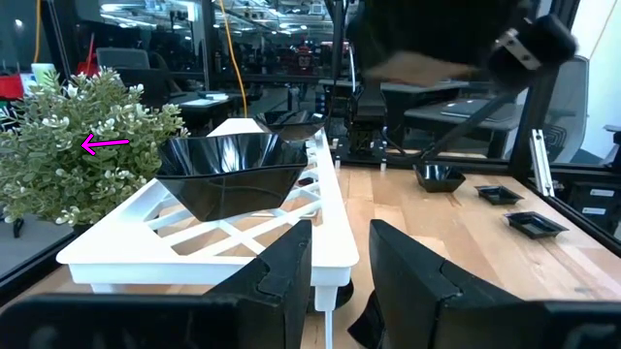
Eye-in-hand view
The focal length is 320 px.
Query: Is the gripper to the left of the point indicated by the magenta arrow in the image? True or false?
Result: False.
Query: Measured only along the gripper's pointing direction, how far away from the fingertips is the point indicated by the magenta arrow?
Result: Approx. 15.7 cm.
